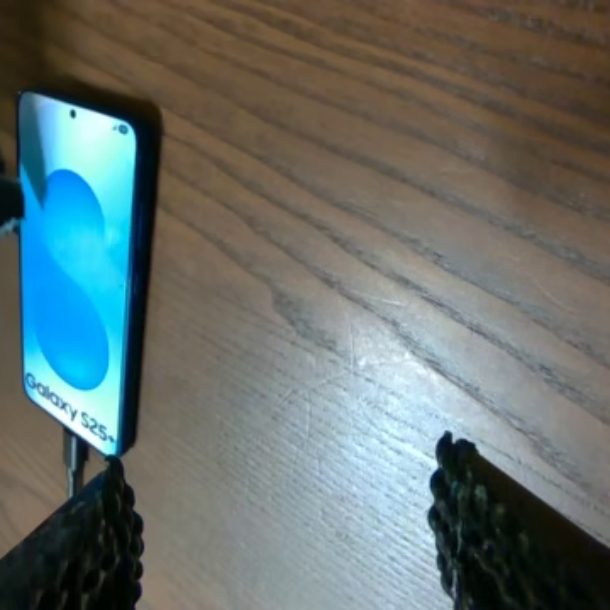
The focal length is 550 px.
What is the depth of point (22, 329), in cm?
27.1
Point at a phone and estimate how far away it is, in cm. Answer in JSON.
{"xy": [92, 129], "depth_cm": 20.5}
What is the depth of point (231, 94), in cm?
17.8
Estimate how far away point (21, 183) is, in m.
0.240
